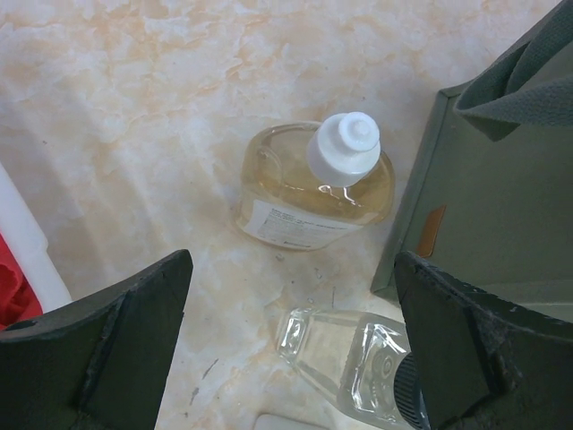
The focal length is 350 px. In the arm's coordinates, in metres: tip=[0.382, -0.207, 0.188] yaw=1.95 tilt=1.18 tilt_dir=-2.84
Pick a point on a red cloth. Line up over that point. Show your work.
Red cloth: pixel (19, 300)
Spot straight below the gripper: (260, 293)
Error right in the picture ≈ -0.144 m
Error up in the picture ≈ -0.015 m
Picture right, in the arm's axes = (cos(yaw), sin(yaw)) = (cos(1.95), sin(1.95)) = (-0.370, 0.929)
Picture up, in the arm's axes = (-sin(yaw), cos(yaw)) = (-0.929, -0.370)
Move = error right × picture right + error up × picture up = -0.144 × (-0.370, 0.929) + (-0.015) × (-0.929, -0.370) = (0.067, -0.128) m
Goal = tip + move = (0.382, -0.207) + (0.067, -0.128) = (0.449, -0.335) m
Distance to move = √(0.067² + (-0.128)²) = 0.144 m
Lined up to begin with (within 0.02 m)? 0.144 ≥ 0.02, so no
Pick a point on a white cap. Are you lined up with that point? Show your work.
White cap: pixel (343, 151)
Spot straight below the gripper: (260, 293)
Error right in the picture ≈ 0.019 m
Error up in the picture ≈ 0.044 m
Picture right, in the arm's axes = (cos(yaw), sin(yaw)) = (cos(1.95), sin(1.95)) = (-0.370, 0.929)
Picture up, in the arm's axes = (-sin(yaw), cos(yaw)) = (-0.929, -0.370)
Move = error right × picture right + error up × picture up = 0.019 × (-0.370, 0.929) + 0.044 × (-0.929, -0.370) = (-0.048, 0.001) m
Goal = tip + move = (0.382, -0.207) + (-0.048, 0.001) = (0.334, -0.206) m
Distance to move = √((-0.048)² + 0.001²) = 0.048 m
Lined up (within 0.02 m)? 0.048 ≥ 0.02, so no
